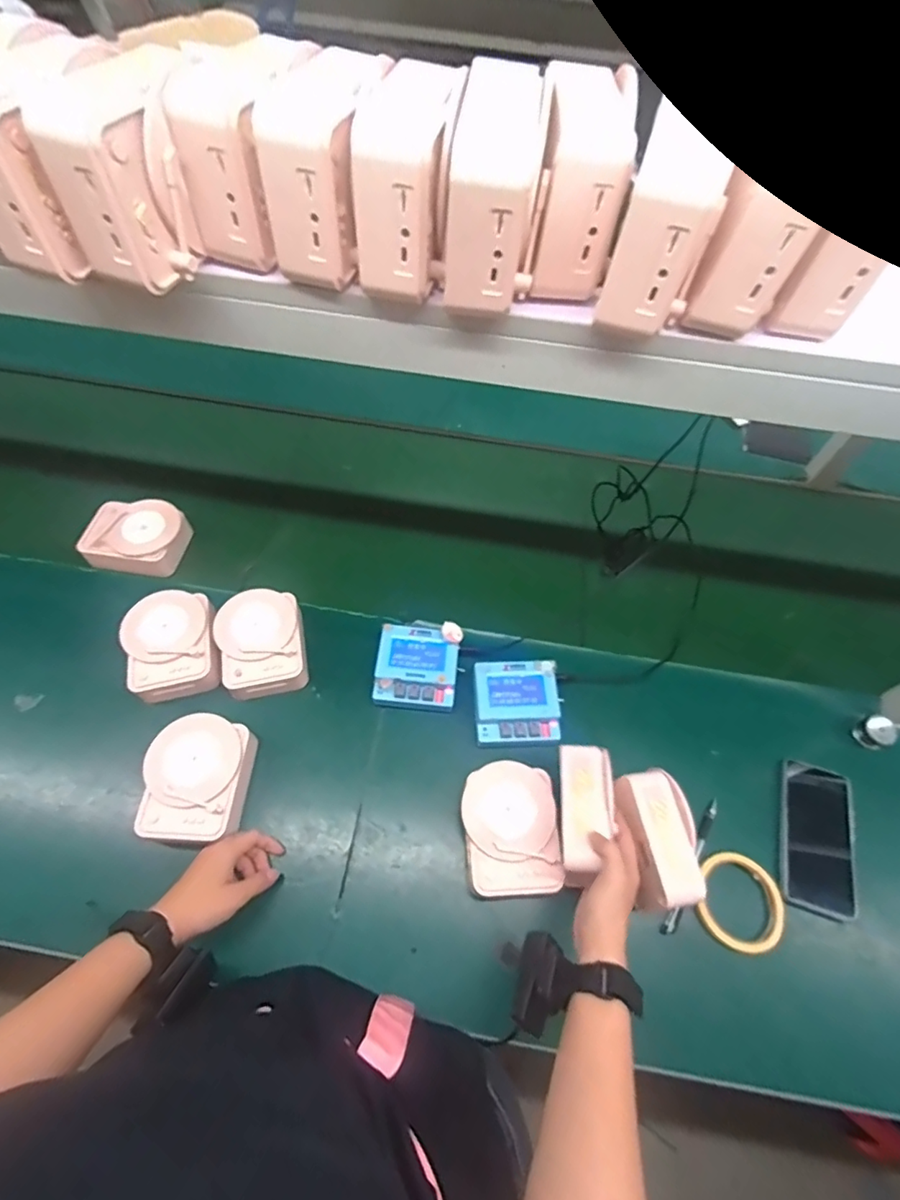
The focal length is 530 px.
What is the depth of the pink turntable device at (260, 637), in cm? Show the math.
Edge pixels: (260, 588), (260, 697)
Physical size: about 14.4 cm
Size in pixels = 697 - 588 = 109 px
Depth = focal length * physical size / size in pixels = 530 * 14.4 / 109 = 70.0 cm
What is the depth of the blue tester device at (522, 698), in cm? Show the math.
Edge pixels: (475, 703), (560, 703)
Physical size: about 10.7 cm
Size in pixels = 560 - 475 = 85 px
Depth = focal length * physical size / size in pixels = 530 * 10.7 / 85 = 66.7 cm
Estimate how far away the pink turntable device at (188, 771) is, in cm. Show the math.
Edge pixels: (195, 713), (195, 845)
Physical size: about 15.3 cm
Size in pixels = 845 - 713 = 132 px
Depth = focal length * physical size / size in pixels = 530 * 15.3 / 132 = 61.4 cm
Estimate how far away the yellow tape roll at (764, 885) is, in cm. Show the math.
Edge pixels: (740, 854), (740, 954)
Physical size: about 11.2 cm
Size in pixels = 954 - 854 = 100 px
Depth = focal length * physical size / size in pixels = 530 * 11.2 / 100 = 59.4 cm
